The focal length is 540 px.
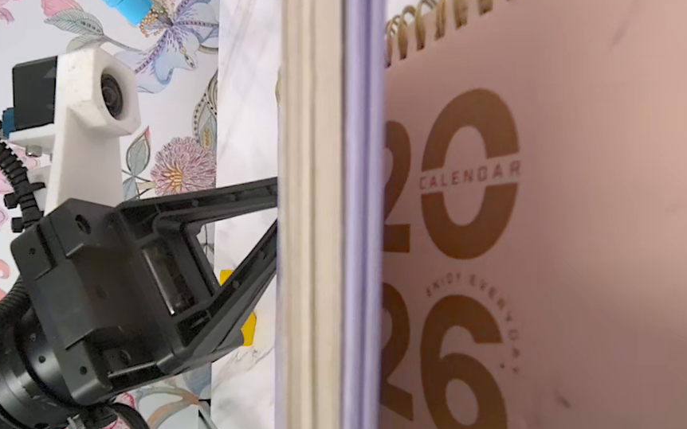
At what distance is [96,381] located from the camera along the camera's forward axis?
0.568 feet

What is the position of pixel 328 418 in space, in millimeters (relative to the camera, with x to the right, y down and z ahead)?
(-2, 23, 63)

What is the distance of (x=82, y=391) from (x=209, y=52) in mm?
607

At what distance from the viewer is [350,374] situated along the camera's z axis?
0.063 metres

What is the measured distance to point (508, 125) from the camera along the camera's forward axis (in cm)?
11.6

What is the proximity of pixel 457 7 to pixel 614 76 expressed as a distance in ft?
0.153

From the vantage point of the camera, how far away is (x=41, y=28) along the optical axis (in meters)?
0.636

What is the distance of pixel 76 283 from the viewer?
7.13 inches

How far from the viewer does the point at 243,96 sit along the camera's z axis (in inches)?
21.57

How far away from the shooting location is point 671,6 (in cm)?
8.8

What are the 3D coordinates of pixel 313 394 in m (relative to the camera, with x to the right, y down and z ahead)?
(-0.004, 0.021, 0.063)

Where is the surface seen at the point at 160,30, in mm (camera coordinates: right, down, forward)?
(-233, -211, 694)

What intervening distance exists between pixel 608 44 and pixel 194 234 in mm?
170

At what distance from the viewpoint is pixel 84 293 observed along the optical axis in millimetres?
181

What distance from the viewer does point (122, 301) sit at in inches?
7.57
